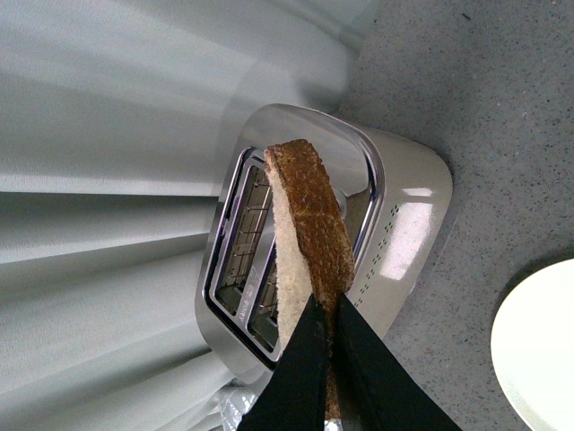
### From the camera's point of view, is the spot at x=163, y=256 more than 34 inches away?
No.

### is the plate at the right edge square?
No, its edge is rounded.

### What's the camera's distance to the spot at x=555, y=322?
~12.5 inches.

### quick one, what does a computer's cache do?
It keeps frequently used data close at hand so it can be accessed faster.

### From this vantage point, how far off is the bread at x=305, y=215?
~3.9 inches.

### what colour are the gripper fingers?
Black.

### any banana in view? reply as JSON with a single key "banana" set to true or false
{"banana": false}

